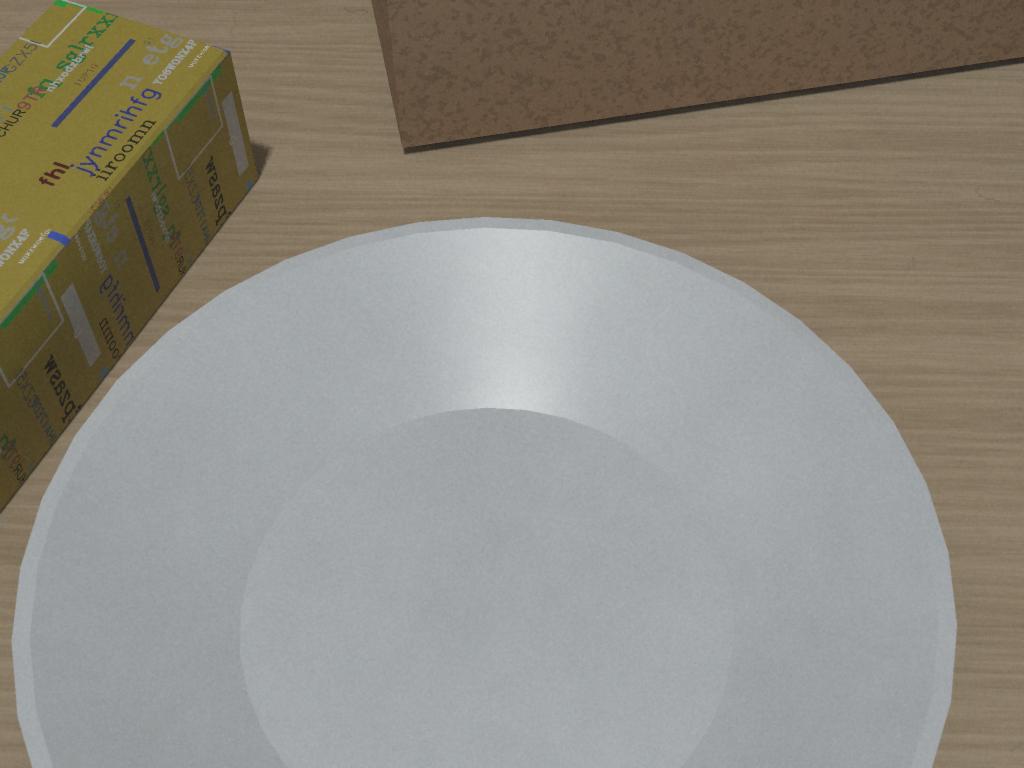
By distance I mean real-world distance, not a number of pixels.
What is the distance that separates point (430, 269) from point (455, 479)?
0.146 feet

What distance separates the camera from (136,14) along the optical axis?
0.37m

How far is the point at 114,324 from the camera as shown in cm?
29.6

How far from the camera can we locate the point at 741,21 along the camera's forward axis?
0.32 meters

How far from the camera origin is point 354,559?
26.9 centimetres

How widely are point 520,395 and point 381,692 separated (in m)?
0.07

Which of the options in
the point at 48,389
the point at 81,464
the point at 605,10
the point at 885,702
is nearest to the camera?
the point at 885,702

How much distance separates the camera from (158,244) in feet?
0.99

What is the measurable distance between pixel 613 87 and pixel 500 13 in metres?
0.04

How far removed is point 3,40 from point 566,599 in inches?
8.43

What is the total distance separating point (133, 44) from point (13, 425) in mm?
86

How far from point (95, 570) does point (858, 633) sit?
0.13m

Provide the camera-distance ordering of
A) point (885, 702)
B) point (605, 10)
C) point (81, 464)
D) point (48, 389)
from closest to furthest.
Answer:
point (885, 702) → point (81, 464) → point (48, 389) → point (605, 10)

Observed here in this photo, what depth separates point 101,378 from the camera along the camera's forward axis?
29.8 cm

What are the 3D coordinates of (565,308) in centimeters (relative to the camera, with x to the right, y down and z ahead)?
(1.1, -1.5, 29.1)

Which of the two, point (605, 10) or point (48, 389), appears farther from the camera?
point (605, 10)

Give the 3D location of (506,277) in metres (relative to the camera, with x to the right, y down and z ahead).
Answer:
(-0.001, -0.022, 0.292)

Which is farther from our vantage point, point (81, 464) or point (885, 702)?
point (81, 464)

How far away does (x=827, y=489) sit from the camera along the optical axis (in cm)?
26.3

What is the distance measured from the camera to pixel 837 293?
1.020 feet

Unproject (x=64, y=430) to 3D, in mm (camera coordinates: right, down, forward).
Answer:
(-92, 10, 292)

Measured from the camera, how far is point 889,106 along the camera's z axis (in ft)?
1.13
